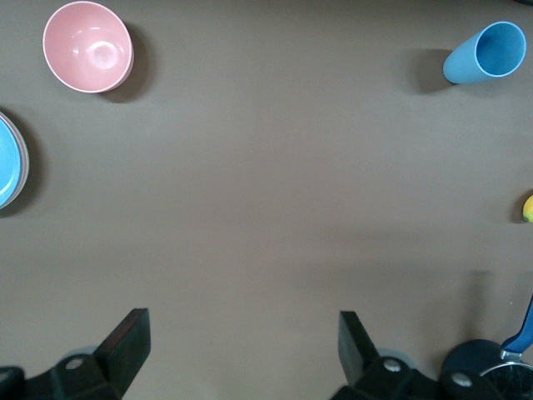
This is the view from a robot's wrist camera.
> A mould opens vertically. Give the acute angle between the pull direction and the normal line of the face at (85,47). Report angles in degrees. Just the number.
22
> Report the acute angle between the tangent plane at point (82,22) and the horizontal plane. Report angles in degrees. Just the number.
45
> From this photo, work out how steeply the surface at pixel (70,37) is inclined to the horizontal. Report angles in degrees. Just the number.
45
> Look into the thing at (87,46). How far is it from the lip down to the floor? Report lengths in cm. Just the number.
4.2
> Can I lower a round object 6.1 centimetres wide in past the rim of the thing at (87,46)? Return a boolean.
True
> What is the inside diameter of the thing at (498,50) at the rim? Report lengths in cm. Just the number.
7.2
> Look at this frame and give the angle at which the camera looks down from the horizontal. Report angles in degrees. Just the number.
81
